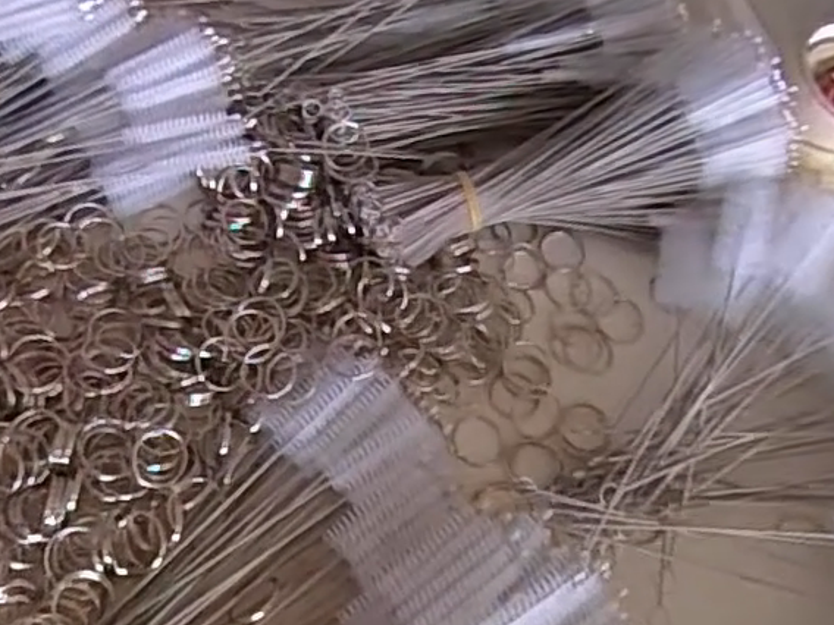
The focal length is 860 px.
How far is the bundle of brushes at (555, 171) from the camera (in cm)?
41.3
